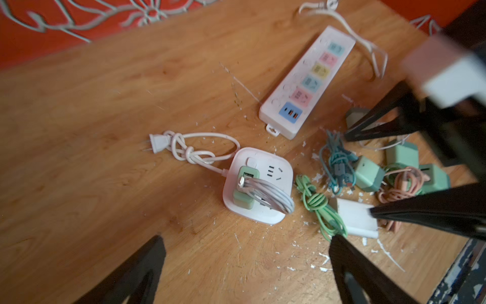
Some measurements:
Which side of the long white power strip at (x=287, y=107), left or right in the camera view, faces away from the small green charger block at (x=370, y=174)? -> left
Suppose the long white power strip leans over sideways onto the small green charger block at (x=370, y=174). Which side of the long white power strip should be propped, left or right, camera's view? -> right
